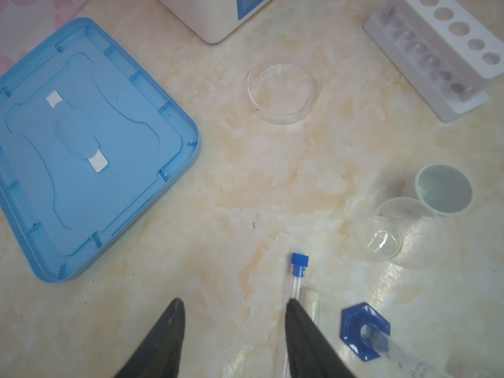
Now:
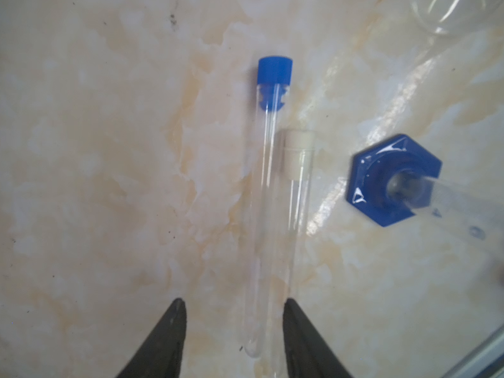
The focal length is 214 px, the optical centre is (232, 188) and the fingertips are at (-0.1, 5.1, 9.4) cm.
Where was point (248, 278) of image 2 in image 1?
out of view
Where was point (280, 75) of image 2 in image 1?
[302, 262]
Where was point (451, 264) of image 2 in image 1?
out of view
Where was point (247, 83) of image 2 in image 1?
[286, 259]
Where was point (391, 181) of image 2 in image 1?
[363, 329]
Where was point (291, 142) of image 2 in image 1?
[307, 295]
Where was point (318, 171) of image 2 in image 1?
[322, 315]
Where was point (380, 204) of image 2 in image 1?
[359, 343]
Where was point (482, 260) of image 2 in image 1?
out of view
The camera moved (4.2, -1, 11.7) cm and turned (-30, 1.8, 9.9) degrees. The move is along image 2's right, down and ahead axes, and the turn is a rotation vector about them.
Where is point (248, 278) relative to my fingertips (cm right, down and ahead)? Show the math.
Match in image 1: out of view, so can't triangulate
Estimated depth ≈ 13.4 cm
Right of the camera ≈ 1.0 cm
Down from the camera ≈ 5.3 cm
From the fingertips = (right, down, depth) - fingertips = (1.0, 5.3, 13.4) - (-0.1, 5.1, 9.4) = (1.1, 0.2, 4.0) cm
Between the fingers? no
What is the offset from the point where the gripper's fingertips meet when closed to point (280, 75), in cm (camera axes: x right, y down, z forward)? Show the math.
Match in image 1: (302, 262)
Lens distortion: small, but non-square pixels can throw off triangulation
Estimated depth ≈ 9.3 cm
Right of the camera ≈ 2.1 cm
Down from the camera ≈ -4.6 cm
From the fingertips = (right, down, depth) - fingertips = (2.1, -4.6, 9.3) - (-0.1, 5.1, 9.4) = (2.2, -9.7, -0.1) cm
Between the fingers? no
